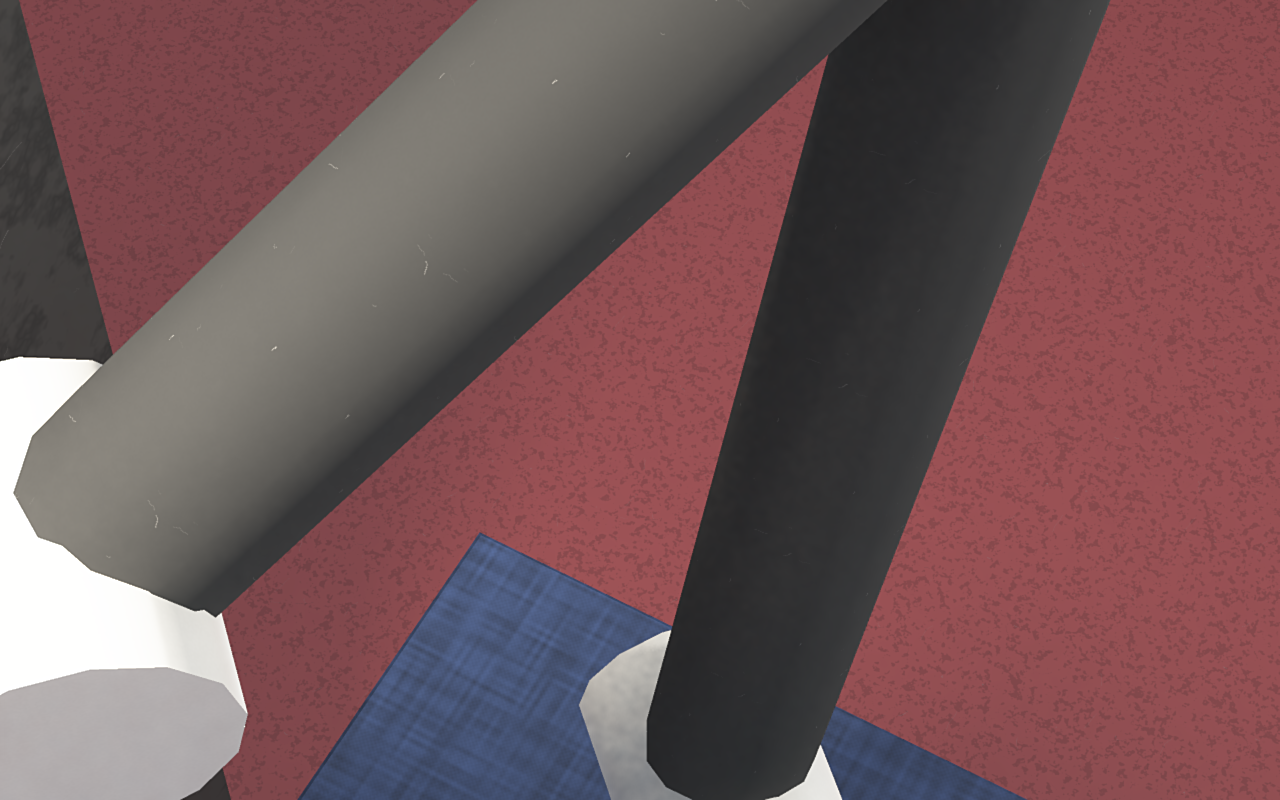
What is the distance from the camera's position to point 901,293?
2.090 feet

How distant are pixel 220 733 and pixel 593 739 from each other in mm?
340

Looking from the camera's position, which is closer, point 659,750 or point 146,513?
point 146,513

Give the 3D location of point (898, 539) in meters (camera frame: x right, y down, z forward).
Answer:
(0.074, 0.040, 0.748)

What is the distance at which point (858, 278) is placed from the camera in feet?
2.092

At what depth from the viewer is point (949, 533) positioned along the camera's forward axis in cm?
219.0

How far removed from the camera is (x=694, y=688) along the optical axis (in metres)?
0.813

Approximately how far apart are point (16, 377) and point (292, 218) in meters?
0.083

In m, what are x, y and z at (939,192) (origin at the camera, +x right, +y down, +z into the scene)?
(0.069, -0.048, 0.606)

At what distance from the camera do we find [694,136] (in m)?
0.524

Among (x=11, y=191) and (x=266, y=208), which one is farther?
(x=11, y=191)

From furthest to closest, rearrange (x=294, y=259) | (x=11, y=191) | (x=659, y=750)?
(x=11, y=191) → (x=659, y=750) → (x=294, y=259)

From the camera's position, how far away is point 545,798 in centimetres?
105.3

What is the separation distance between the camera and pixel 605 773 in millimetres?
897

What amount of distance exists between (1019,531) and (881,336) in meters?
1.567

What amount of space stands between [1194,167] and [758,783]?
167.3 cm

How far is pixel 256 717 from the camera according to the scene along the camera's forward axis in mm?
2085

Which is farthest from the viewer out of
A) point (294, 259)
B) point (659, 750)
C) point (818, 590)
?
point (659, 750)

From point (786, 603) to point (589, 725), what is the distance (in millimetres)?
172

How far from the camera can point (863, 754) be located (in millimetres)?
1066

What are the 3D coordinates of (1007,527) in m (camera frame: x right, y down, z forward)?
(0.308, 0.107, 2.194)

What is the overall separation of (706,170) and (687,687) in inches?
63.48
